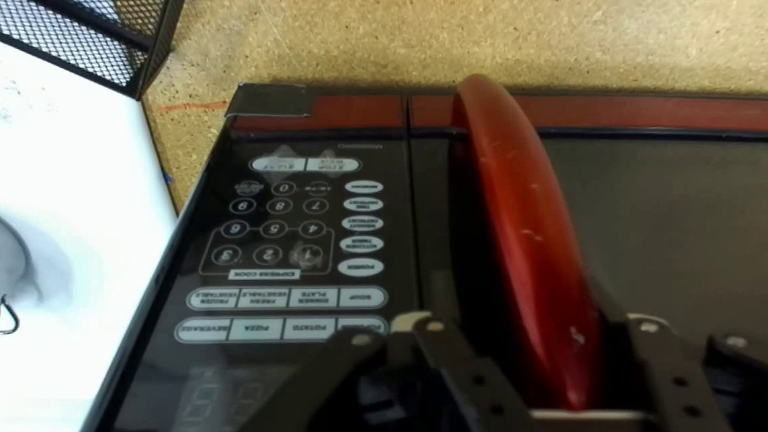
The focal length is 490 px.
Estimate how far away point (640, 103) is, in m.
0.28
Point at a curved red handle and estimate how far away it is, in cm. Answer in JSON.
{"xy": [527, 222], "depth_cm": 14.7}
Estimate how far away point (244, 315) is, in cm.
17.5
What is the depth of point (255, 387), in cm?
15.5
